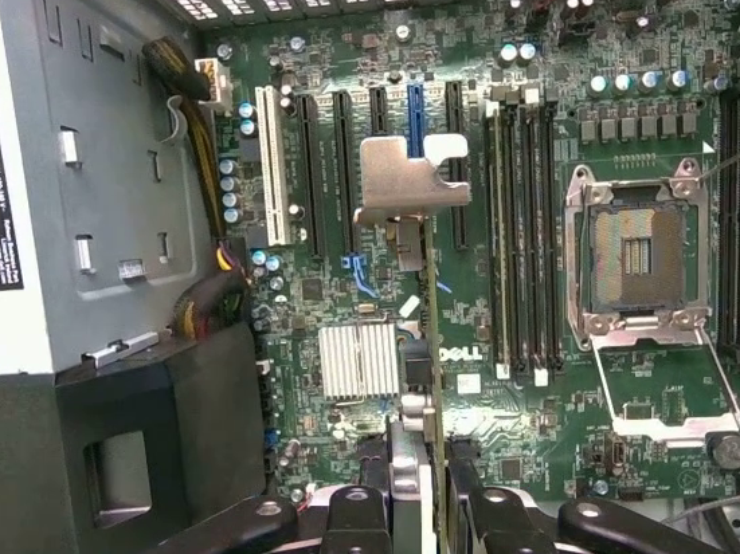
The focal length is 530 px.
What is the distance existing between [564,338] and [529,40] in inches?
6.43

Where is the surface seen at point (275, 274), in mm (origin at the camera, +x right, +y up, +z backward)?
(-54, 1, -309)

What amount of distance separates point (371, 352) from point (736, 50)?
0.252 m

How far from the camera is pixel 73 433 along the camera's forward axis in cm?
17.5

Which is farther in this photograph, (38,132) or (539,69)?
(539,69)

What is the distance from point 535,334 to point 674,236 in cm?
9.2

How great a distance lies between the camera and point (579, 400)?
29.6 cm

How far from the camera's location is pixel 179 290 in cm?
26.5

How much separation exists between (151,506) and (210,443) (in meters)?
0.038

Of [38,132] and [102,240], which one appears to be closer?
[38,132]

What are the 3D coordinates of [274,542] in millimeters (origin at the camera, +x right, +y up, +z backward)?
(-17, -48, -94)

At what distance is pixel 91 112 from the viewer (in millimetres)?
207

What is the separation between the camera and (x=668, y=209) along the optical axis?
28.2 cm

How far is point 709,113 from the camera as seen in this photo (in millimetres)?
277

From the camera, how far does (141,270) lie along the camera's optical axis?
0.765ft

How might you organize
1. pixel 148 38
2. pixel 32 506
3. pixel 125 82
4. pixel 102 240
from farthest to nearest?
pixel 148 38, pixel 125 82, pixel 102 240, pixel 32 506

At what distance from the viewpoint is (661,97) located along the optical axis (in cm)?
27.9

